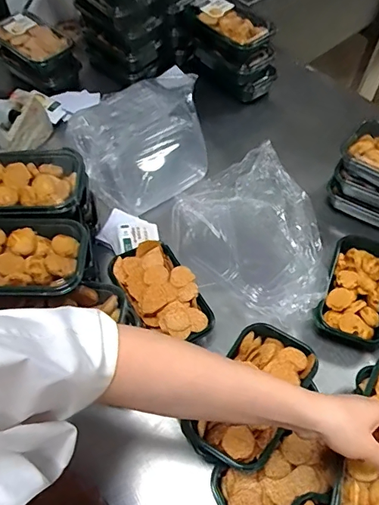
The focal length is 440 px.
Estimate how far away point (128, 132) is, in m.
0.789
